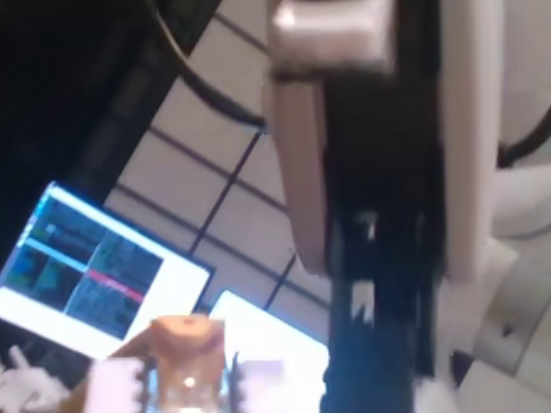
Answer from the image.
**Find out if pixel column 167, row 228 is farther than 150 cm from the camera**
Yep.

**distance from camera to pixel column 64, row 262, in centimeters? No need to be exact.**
Looks like 217 cm.

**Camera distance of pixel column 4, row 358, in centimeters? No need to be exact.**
About 213 cm from the camera.

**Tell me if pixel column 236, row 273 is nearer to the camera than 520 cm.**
Yep.

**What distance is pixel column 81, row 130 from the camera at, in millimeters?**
Its depth is about 2719 mm.

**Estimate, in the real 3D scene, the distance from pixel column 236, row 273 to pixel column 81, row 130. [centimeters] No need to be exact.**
Estimated: 57 cm.

